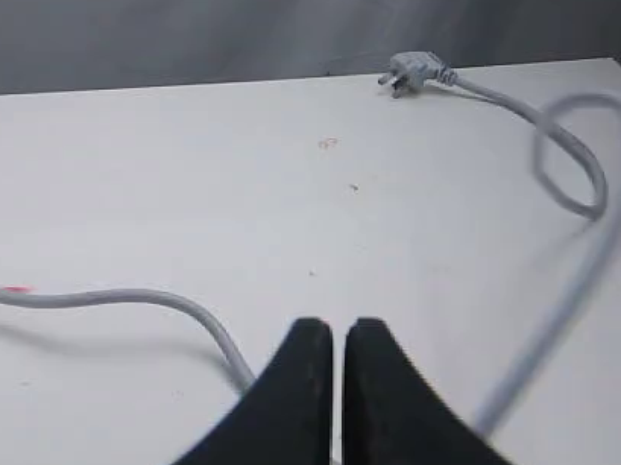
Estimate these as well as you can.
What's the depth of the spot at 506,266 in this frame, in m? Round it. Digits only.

0.44

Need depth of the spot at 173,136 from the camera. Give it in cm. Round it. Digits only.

59

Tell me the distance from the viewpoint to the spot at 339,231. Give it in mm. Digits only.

474

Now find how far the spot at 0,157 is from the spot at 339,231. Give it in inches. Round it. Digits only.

11

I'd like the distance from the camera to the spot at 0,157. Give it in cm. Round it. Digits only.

58

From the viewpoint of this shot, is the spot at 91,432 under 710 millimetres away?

Yes.

